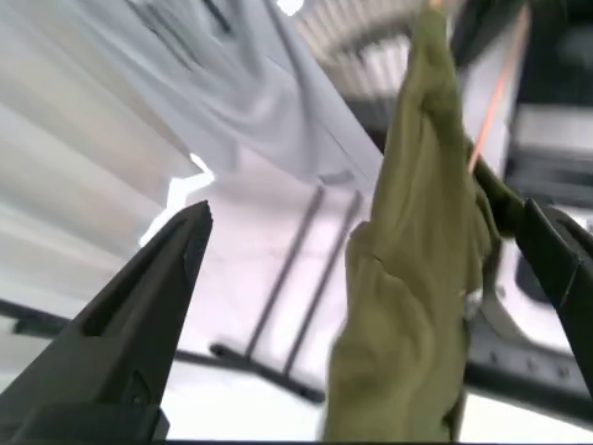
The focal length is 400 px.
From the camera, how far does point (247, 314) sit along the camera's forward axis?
4.341 ft

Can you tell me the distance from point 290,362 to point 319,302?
196 millimetres

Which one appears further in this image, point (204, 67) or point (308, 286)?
point (308, 286)

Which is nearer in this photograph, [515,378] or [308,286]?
[515,378]

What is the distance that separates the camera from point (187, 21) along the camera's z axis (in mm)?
618

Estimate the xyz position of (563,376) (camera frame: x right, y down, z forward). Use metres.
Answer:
(0.242, 0.139, 0.340)

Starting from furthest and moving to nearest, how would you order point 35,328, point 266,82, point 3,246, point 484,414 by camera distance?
point 3,246 > point 266,82 > point 35,328 > point 484,414

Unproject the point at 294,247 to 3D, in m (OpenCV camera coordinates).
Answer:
(-0.001, 0.086, 1.359)

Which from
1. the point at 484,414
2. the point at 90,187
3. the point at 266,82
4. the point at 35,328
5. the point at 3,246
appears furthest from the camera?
the point at 90,187

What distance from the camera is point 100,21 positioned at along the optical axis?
676 millimetres

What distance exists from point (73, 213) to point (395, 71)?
1.071m

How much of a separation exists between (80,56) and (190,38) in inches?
30.54

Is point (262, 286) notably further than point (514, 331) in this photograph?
Yes

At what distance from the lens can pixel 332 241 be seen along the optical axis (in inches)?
51.65

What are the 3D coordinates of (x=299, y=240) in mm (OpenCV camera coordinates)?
(16, 61, 1364)

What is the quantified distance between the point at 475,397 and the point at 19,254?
130.6cm

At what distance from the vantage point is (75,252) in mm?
1367

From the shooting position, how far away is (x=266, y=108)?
2.534 ft

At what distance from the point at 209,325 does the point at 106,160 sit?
0.648 metres

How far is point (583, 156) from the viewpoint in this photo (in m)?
0.392

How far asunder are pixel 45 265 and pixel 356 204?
3.240ft

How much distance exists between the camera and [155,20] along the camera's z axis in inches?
25.26

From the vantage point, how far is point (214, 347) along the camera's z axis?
129.6 cm
